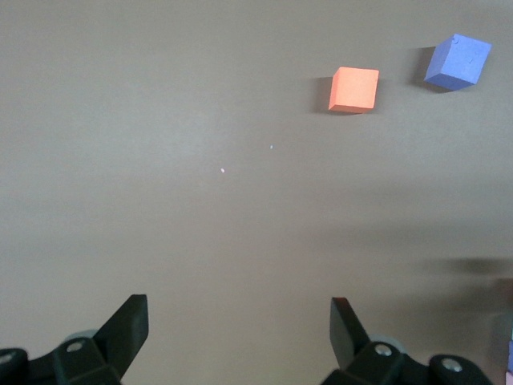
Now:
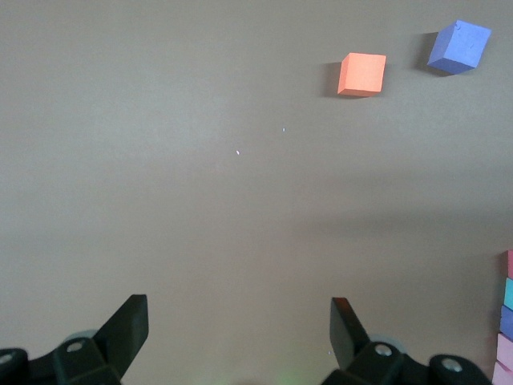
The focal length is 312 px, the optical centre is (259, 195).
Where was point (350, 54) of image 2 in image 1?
[341, 69]
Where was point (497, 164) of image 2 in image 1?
[501, 186]
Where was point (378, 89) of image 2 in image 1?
[371, 105]
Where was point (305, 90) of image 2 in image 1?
[294, 105]
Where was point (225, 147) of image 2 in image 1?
[209, 165]
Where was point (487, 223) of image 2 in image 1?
[491, 250]
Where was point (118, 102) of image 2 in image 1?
[98, 116]
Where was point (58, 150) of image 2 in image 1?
[35, 165]
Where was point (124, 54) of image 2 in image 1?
[106, 67]
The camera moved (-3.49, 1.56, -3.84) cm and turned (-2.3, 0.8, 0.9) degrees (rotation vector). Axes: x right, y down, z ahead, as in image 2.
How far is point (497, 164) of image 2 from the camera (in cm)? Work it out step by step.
In image 1: (501, 186)
Lens distortion: small
Without the rotation = (501, 186) rotated by (2.3, -0.8, -0.9) degrees = (494, 170)
Parallax in y = 170 − 164 = 6 px, too small to triangulate
Depth ≈ 60.4 cm
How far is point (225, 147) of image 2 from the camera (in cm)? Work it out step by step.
In image 1: (209, 165)
Lens distortion: small
Without the rotation = (209, 165) rotated by (2.3, -0.8, -0.9) degrees = (204, 153)
Parallax in x = 204 − 225 = -21 px
Pixels from centre = 204 − 259 = -55 px
Depth = (focal length × move right − pixels from centre × move ahead) / parallax = (312 × (-3.49) − (-55) × (-3.84)) / (-21) = (-1088.88 − 211.2) / (-21) = -1300.08 / (-21) = 61.9 cm
